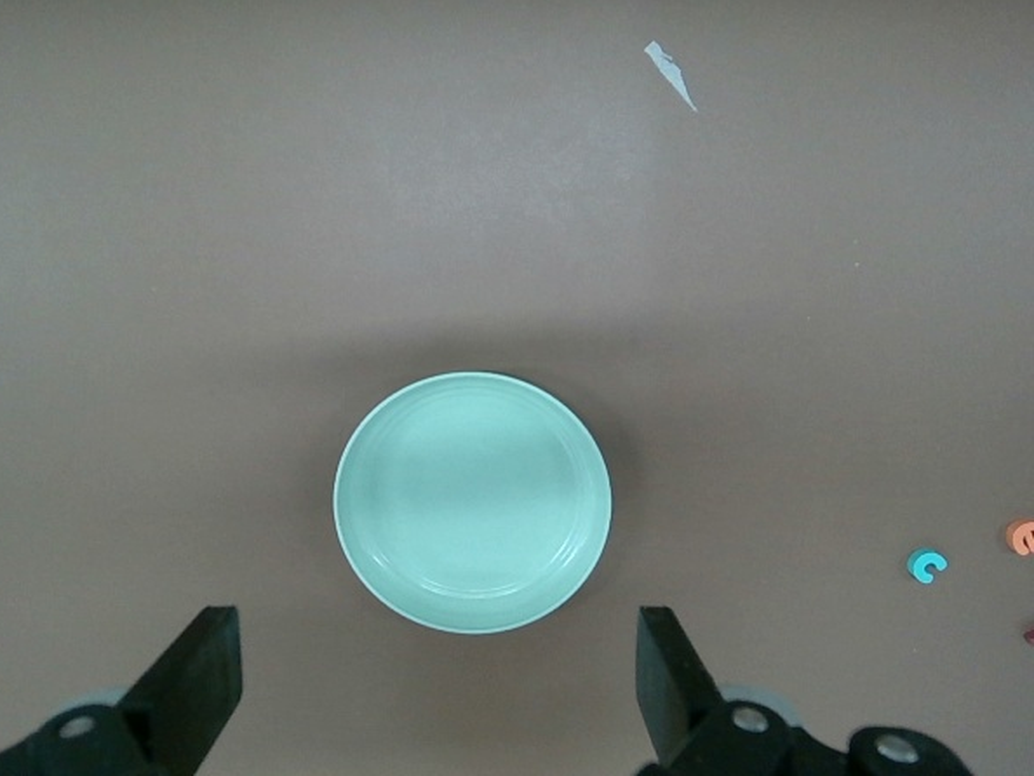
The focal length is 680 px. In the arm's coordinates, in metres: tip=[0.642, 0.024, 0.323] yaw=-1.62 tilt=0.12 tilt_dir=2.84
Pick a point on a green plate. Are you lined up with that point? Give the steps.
Green plate: pixel (474, 496)
Where the gripper would land: (481, 361)
Gap right in the image: about -0.006 m
Gap up in the image: about -0.100 m
Image right, in the arm's axes = (cos(yaw), sin(yaw)) = (cos(-1.62), sin(-1.62)) = (-0.049, -0.999)
Image up, in the arm's axes = (-sin(yaw), cos(yaw)) = (0.999, -0.049)
Move = gap right * image right + gap up * image up = -0.006 * (-0.049, -0.999) + (-0.100) * (0.999, -0.049) = (-0.100, 0.011) m
Goal = tip + move = (0.642, 0.024) + (-0.100, 0.011) = (0.542, 0.035) m
Length of the move = sqrt((-0.100)^2 + 0.011^2) = 0.101 m
Lined up (within 0.02 m)? 0.101 >= 0.02, so no
